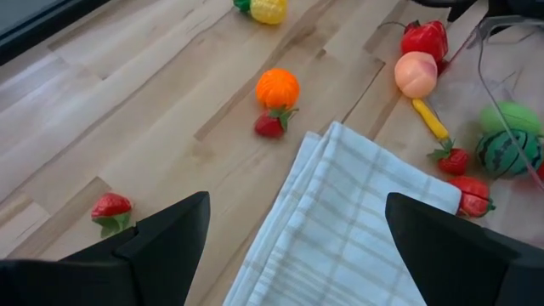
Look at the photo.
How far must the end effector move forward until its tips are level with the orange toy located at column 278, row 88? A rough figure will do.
The gripper's remaining advance to be level with the orange toy located at column 278, row 88 is 23 cm.
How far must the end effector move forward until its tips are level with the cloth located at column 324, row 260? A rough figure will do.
The gripper's remaining advance to be level with the cloth located at column 324, row 260 is 12 cm.
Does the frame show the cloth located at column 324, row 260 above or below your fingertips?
The cloth located at column 324, row 260 appears below the fingertips in the frame.
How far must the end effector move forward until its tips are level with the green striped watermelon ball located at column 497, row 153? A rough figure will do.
The gripper's remaining advance to be level with the green striped watermelon ball located at column 497, row 153 is 21 cm.
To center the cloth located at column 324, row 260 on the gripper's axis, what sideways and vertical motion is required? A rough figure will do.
In the gripper's own frame, pointing the fingers straight at the cloth located at column 324, row 260 calls for a shift of 4 cm to the right and 13 cm down.
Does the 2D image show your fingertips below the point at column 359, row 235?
No.
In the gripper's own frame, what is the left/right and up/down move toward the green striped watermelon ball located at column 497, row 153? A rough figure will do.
In gripper coordinates, pointing the fingers straight at the green striped watermelon ball located at column 497, row 153 calls for a shift of 26 cm to the right and 5 cm down.
